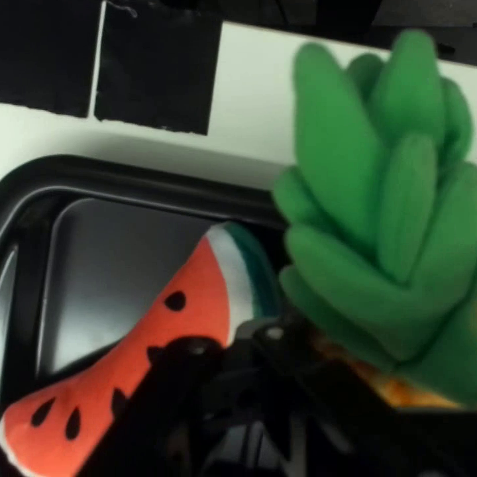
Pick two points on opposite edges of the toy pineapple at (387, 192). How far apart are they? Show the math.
Physical size ~ 7.5 cm
Opposite edges: (387, 58), (387, 373)
Size in the image = 373 - 58 = 315 px
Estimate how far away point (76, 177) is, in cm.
18.7
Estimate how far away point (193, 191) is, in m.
0.19
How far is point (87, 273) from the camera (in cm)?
21.7
